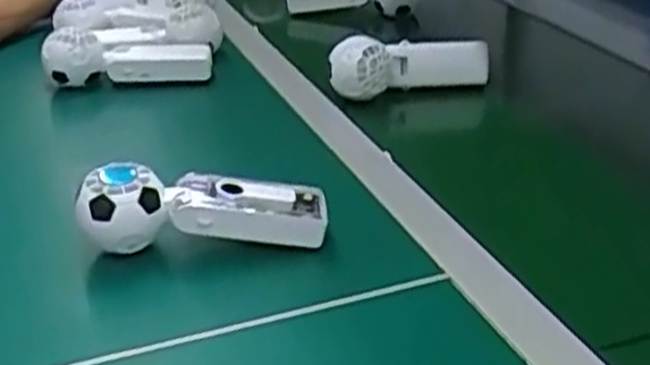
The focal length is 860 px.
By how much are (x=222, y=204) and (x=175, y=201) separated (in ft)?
0.110

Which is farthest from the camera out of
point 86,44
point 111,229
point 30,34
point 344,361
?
point 30,34

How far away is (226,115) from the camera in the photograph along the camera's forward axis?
3.152 ft

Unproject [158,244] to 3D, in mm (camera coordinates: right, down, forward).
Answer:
(-118, 44, 608)

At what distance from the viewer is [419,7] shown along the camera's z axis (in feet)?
3.784

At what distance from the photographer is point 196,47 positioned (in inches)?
36.86

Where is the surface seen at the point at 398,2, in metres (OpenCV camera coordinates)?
(0.098, -0.239, 1.139)

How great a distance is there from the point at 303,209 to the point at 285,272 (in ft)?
0.155

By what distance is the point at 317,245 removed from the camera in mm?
616

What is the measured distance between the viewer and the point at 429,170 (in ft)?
3.095

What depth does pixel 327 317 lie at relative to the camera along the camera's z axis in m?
0.540

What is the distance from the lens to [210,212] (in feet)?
1.953

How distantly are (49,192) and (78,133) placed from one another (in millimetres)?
71

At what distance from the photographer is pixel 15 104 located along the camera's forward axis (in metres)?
0.878

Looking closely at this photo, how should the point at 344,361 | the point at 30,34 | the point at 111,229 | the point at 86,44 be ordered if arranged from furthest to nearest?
the point at 30,34 > the point at 86,44 > the point at 111,229 > the point at 344,361

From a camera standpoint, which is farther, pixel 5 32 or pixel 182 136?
pixel 5 32

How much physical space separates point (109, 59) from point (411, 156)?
34.2cm

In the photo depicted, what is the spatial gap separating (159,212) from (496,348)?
245 mm

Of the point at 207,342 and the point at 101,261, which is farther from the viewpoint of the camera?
the point at 101,261

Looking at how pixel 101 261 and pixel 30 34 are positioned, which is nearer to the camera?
pixel 101 261

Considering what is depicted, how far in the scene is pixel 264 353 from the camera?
1.671 ft

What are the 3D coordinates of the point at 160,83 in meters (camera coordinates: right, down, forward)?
(-0.177, -0.107, 0.920)

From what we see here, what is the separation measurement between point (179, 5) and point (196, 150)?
188mm
